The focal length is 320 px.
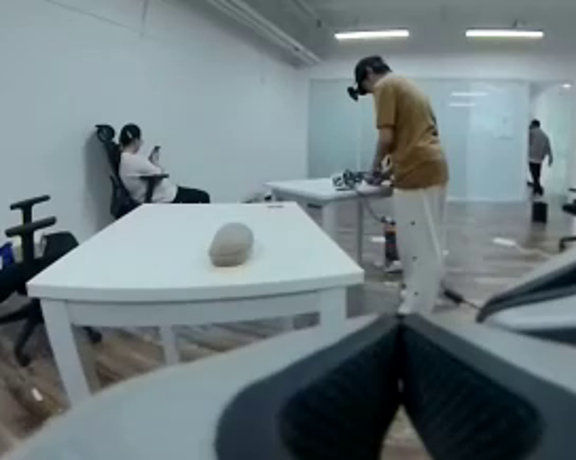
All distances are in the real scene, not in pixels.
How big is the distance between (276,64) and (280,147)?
1482 mm

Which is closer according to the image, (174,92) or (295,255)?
(295,255)

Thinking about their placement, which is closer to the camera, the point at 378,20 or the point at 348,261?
the point at 348,261

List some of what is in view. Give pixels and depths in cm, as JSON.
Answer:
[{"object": "seated person", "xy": [138, 168], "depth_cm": 270.9}, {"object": "case", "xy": [234, 244], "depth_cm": 64.0}]

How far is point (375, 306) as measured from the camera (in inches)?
76.27

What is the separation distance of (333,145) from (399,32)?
2.397 m

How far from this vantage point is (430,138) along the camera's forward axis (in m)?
1.411

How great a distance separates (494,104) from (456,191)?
66.34 inches

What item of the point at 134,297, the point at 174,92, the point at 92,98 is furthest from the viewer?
the point at 174,92

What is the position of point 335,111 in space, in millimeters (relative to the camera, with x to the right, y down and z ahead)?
(825, -2200, 5653)

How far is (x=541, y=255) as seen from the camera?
2.251 metres

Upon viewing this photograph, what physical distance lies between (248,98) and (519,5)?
15.088 feet

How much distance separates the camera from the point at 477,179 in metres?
4.720

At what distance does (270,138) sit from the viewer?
5344 millimetres

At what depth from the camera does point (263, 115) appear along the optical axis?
511.2 cm

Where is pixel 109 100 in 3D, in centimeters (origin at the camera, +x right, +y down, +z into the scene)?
(-171.4, -109.6, 280.1)

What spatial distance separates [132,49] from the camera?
287.1 cm

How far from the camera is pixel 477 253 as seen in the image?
100.81 inches
